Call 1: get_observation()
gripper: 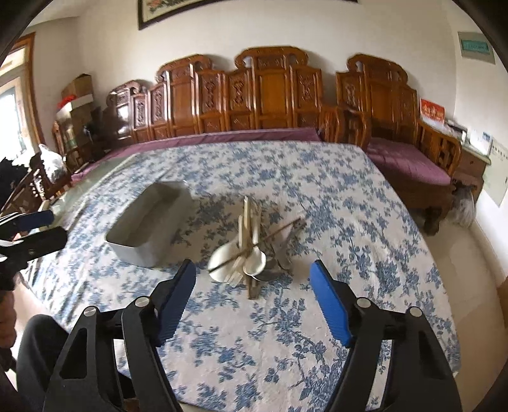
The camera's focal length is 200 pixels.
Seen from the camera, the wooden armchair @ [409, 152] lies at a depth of 885 millimetres.
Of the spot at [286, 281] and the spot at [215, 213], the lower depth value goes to the spot at [286, 281].
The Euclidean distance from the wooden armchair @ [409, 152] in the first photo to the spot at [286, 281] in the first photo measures 1219 millimetres.
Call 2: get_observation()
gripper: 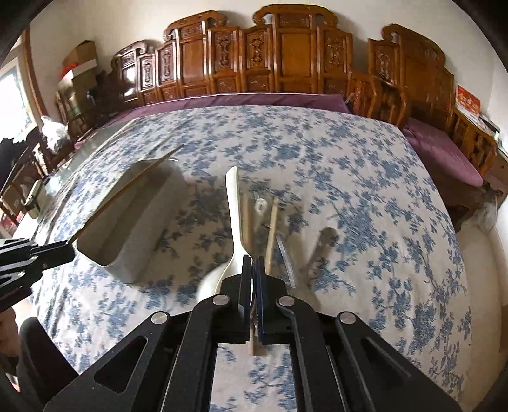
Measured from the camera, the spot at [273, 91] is 1053 millimetres away.
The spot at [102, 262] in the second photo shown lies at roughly 244 millimetres from the camera.
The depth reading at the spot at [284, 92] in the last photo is 1036 millimetres.
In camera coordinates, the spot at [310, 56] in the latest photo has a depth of 842 millimetres.
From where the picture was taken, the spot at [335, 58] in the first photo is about 968 millimetres away.
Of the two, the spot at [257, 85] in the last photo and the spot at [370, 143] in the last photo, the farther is the spot at [257, 85] in the last photo.
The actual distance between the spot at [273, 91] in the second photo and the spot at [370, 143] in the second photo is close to 903 millimetres.
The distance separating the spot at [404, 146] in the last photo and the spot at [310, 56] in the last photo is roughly 884 millimetres.
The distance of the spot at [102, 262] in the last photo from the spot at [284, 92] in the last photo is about 1233 millimetres.
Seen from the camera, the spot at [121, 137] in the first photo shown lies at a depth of 1507 millimetres.
